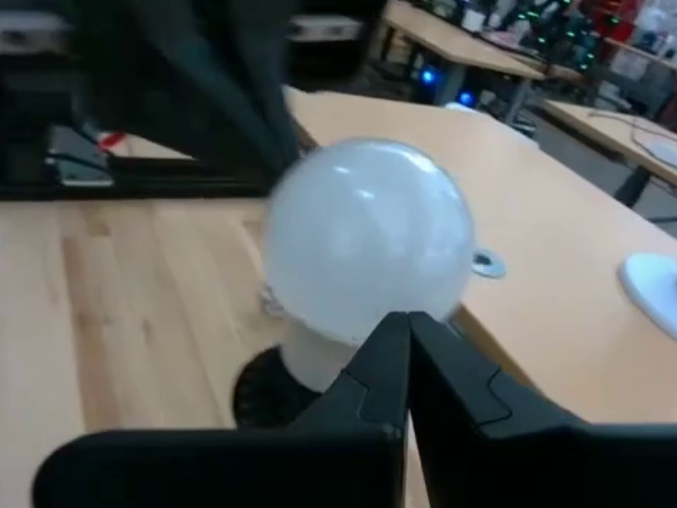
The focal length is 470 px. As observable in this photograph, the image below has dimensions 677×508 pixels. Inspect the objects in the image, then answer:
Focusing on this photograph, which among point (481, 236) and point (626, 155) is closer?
point (481, 236)

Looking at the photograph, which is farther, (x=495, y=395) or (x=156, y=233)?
(x=156, y=233)

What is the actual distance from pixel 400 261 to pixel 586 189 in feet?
3.649

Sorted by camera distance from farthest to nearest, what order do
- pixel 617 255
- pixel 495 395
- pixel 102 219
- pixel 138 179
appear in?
pixel 617 255 → pixel 138 179 → pixel 102 219 → pixel 495 395

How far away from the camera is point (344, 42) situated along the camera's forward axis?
21.7 centimetres

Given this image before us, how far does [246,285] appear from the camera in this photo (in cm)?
49.7

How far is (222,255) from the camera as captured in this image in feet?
1.725

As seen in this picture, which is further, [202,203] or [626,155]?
[626,155]

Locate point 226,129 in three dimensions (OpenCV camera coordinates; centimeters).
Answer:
(-3.4, -3.8, 14.5)

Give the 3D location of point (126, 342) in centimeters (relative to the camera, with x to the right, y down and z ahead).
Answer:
(-17.5, 7.4, 40.1)

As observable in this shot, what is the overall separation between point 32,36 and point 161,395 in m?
0.287

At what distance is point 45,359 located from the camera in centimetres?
37.1

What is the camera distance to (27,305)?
0.405 meters

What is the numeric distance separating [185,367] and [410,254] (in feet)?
1.057

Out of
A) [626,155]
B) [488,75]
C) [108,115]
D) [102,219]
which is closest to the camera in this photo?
[108,115]

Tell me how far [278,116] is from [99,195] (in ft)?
1.545

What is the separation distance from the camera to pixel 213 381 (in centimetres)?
39.3

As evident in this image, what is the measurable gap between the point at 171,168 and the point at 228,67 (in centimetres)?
49.4

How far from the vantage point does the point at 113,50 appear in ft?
0.480

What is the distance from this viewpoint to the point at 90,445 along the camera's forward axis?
36 millimetres

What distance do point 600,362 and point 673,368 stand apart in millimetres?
122

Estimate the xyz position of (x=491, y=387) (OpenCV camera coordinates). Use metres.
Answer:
(0.023, 0.020, 0.069)

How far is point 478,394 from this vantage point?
0.067 m
